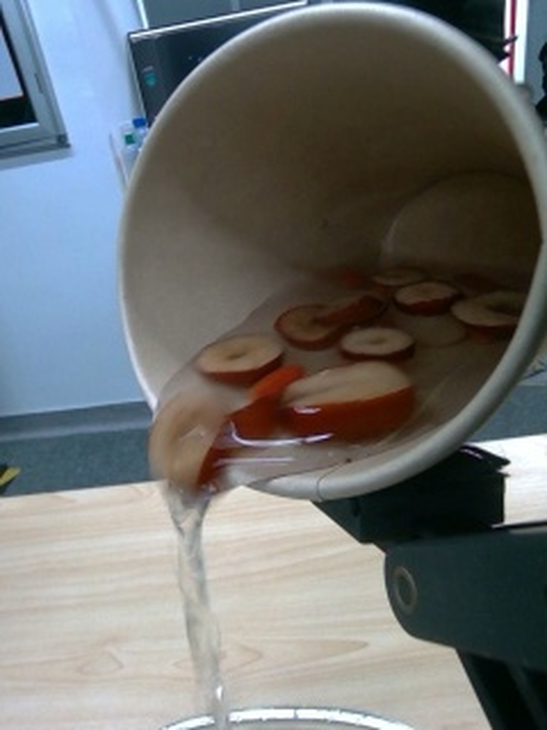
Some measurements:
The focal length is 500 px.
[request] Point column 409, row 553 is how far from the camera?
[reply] approximately 6.8 cm
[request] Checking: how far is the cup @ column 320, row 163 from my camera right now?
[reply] approximately 10.8 cm
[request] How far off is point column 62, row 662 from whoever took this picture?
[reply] approximately 37.4 cm
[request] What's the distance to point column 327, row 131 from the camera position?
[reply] approximately 9.5 cm
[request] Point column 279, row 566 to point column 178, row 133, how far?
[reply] approximately 38.6 cm
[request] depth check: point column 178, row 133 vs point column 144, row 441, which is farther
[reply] point column 144, row 441
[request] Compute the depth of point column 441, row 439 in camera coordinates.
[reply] approximately 6.3 cm
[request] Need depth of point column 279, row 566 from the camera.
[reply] approximately 41.4 cm
